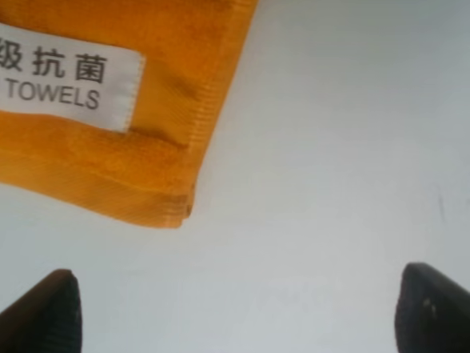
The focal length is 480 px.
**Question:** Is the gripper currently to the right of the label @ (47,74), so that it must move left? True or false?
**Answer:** true

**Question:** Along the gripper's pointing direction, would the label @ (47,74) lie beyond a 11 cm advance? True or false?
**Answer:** false

